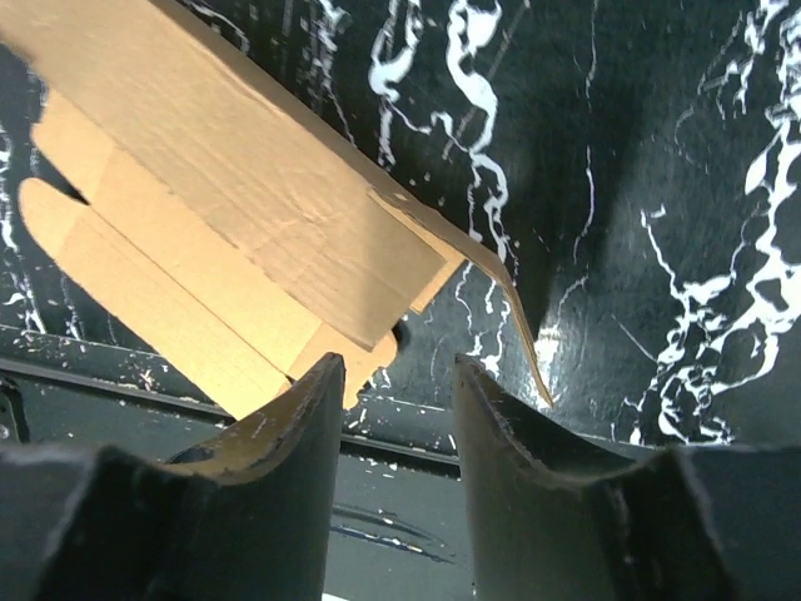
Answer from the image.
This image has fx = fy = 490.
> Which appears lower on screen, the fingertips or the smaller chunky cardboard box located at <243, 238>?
In the image, the fingertips appear lower than the smaller chunky cardboard box located at <243, 238>.
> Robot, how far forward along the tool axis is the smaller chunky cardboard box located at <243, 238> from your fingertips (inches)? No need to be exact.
In the pointing direction, the distance still to close between the jaws and the smaller chunky cardboard box located at <243, 238> is 2 in.
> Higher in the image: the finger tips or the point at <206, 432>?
In the image, the finger tips appear higher than the point at <206, 432>.
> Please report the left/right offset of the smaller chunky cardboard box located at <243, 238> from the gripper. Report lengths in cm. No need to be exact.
The arm's lateral step to align the jaws with the smaller chunky cardboard box located at <243, 238> is 6 cm left.
